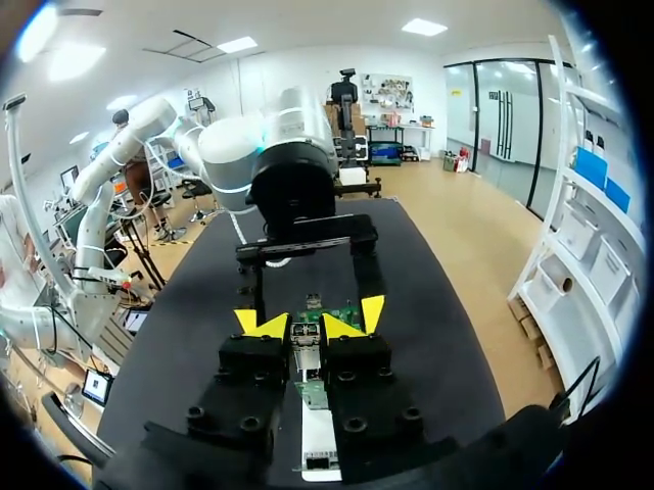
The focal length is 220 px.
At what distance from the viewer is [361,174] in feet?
7.122

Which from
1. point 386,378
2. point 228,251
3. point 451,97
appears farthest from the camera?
point 451,97

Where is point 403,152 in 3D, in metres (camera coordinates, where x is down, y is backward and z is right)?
(-1.624, -3.622, 1.700)

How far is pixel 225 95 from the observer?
10.622 feet

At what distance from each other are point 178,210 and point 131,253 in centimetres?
117.6

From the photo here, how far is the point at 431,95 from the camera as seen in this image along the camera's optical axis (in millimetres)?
3204

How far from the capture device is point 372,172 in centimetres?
330.5

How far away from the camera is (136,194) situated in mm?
1848

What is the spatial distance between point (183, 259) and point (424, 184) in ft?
10.007

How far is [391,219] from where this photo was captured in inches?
23.92

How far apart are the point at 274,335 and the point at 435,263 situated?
1.480 feet

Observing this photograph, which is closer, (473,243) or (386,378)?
(386,378)

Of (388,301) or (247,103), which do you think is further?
(247,103)

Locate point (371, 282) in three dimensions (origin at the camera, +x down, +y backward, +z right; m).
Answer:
(0.036, -0.170, 0.047)

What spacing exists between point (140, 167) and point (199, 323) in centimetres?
244.2

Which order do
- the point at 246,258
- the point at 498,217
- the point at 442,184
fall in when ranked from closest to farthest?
the point at 246,258
the point at 498,217
the point at 442,184

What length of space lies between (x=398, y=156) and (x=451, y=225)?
2.211m

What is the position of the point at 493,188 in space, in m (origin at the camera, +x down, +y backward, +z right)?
(-0.802, -2.513, 2.892)

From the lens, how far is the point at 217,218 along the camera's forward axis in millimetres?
743

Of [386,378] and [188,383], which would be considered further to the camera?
[188,383]

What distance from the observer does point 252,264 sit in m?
0.179

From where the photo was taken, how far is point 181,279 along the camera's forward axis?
0.482 m

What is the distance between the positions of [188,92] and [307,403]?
501.5 cm
